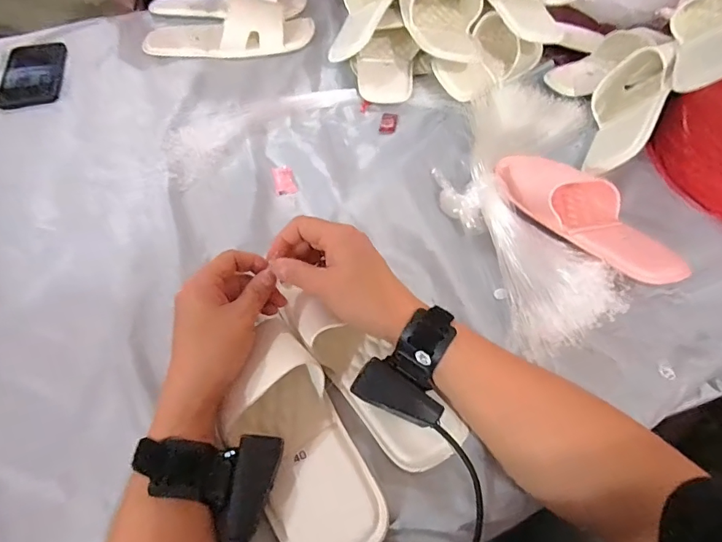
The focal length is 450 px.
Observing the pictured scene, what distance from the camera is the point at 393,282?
35.6cm

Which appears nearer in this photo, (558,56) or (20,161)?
(20,161)

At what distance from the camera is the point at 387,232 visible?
1.607 feet

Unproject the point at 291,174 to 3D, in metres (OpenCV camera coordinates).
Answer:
(-0.086, -0.120, 0.562)

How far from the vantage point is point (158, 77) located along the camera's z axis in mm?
683

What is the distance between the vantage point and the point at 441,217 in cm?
50.2

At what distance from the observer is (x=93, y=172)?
1.897 feet

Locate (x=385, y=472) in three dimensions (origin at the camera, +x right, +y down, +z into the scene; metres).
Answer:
(0.020, 0.162, 0.361)

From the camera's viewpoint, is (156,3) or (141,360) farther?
(156,3)

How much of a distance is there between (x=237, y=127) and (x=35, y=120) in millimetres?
284

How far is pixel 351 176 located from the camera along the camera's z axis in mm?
555

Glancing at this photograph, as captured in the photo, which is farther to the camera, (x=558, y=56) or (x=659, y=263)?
(x=558, y=56)

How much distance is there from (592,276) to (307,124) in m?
0.415

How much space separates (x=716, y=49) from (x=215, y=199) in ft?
1.921

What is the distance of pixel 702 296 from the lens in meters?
0.446

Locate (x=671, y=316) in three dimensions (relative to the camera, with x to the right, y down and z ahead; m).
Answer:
(0.313, 0.045, 0.439)

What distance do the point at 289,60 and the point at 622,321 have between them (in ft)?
1.993

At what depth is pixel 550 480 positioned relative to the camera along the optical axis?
0.323 metres

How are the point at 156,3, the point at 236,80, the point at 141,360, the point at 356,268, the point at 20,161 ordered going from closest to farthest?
1. the point at 356,268
2. the point at 141,360
3. the point at 20,161
4. the point at 236,80
5. the point at 156,3

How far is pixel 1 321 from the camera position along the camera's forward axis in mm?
446

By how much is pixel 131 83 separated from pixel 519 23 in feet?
1.853

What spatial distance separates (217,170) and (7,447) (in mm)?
346

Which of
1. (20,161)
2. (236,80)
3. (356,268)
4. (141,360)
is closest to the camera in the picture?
(356,268)
